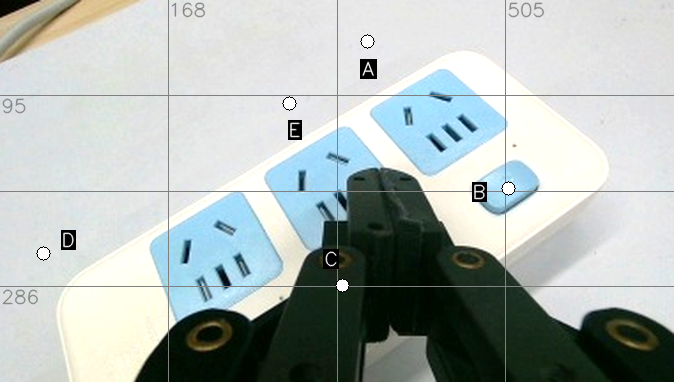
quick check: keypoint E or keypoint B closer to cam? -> Keypoint B is closer to the camera.
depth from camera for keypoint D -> Around 6.5 inches.
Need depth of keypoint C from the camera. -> I'd estimate 2.6 inches.
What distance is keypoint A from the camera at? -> 7.6 inches.
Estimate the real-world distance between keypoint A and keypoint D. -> My estimate is 6.9 inches.
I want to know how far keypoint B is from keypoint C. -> It's about 2.7 inches.
